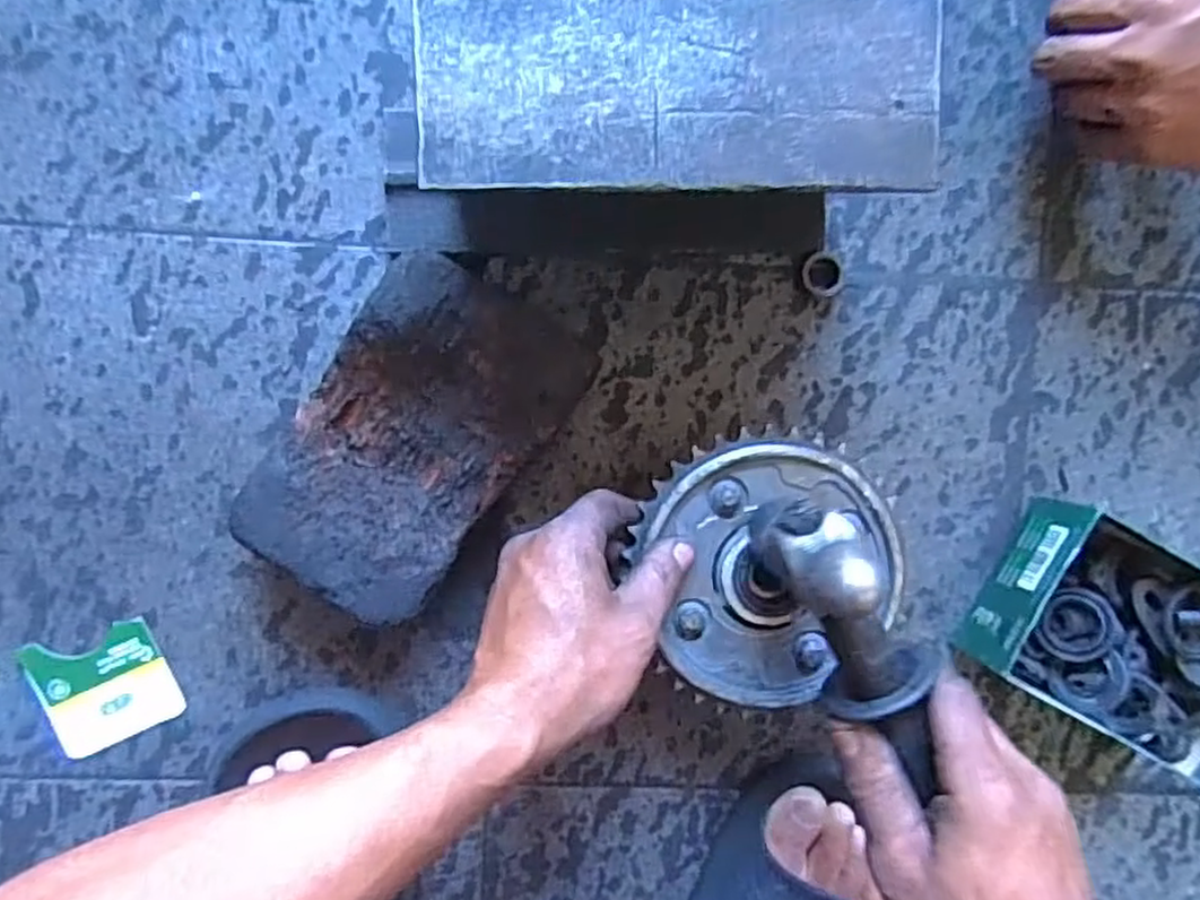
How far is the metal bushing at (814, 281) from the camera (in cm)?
44.9
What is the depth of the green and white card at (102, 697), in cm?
45.4
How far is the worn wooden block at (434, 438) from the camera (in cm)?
42.4
